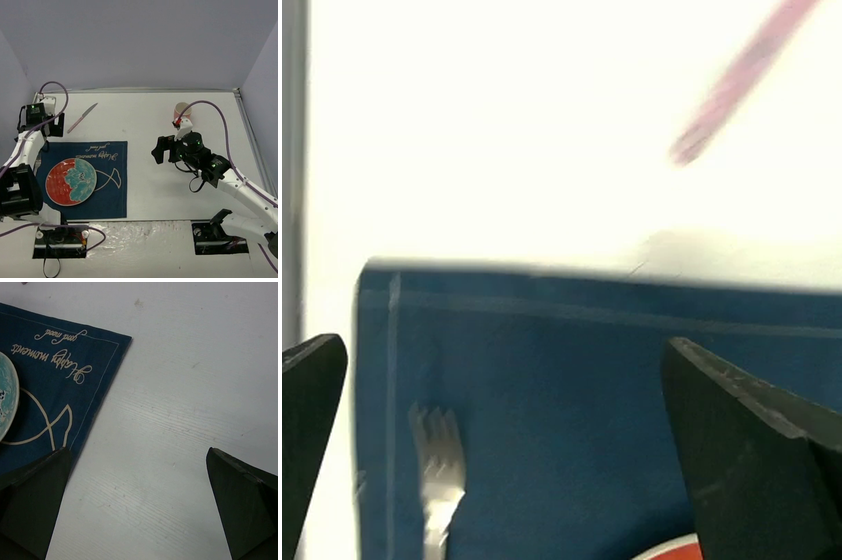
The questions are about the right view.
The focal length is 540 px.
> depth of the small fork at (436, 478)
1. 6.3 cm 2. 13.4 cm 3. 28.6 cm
3
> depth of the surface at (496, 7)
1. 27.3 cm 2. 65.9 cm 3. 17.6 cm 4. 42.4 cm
1
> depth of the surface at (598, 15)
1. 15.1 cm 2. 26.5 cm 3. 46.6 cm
2
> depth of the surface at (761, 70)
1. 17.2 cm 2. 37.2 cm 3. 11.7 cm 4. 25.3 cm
4
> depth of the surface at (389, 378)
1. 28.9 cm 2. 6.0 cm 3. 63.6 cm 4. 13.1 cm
1
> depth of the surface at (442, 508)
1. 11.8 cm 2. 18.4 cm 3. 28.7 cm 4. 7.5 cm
3
